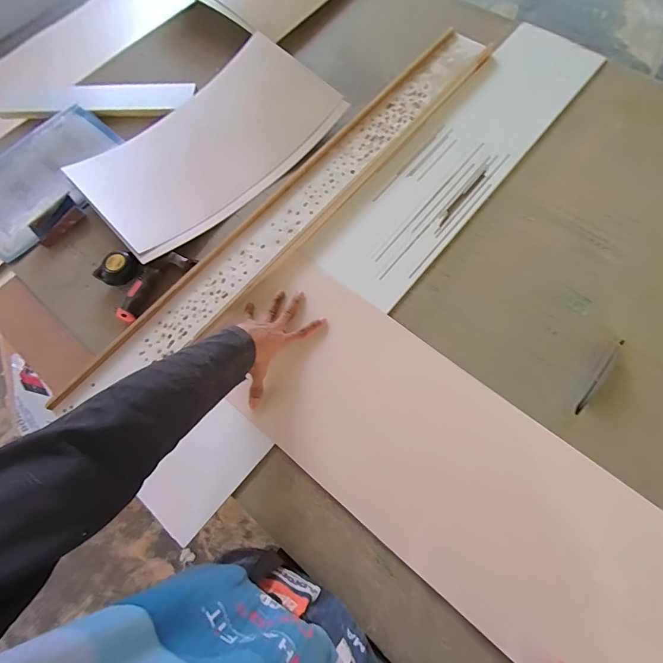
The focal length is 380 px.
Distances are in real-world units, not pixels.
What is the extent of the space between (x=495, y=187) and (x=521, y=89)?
10.21 inches

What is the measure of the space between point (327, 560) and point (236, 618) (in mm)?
229

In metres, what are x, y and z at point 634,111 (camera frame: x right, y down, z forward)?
(0.631, -0.458, 0.790)

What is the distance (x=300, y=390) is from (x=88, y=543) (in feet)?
3.637

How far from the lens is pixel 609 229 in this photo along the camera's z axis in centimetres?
71.2

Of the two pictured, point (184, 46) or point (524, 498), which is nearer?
point (524, 498)

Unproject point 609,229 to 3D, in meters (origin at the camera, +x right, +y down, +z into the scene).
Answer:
(0.521, -0.191, 0.711)

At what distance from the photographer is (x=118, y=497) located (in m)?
0.328

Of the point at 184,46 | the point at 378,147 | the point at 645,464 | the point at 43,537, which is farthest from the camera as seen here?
the point at 184,46

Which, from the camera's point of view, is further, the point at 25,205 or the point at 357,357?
the point at 25,205

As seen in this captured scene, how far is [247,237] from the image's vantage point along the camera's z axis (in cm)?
72.3

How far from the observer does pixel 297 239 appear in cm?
71.5

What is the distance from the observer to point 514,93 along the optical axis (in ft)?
2.670

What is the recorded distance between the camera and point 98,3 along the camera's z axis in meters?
1.884

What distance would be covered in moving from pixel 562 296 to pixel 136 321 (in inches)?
29.58

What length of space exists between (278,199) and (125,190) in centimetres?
36.9

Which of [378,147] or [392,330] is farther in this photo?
[378,147]

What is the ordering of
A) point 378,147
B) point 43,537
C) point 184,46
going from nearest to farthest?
point 43,537, point 378,147, point 184,46

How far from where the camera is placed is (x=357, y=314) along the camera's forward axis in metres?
0.672

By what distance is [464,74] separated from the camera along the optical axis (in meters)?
0.842

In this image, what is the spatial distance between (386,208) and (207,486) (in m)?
0.587

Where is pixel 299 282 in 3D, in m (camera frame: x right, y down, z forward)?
(-0.059, -0.089, 0.691)

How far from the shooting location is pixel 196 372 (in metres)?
0.451
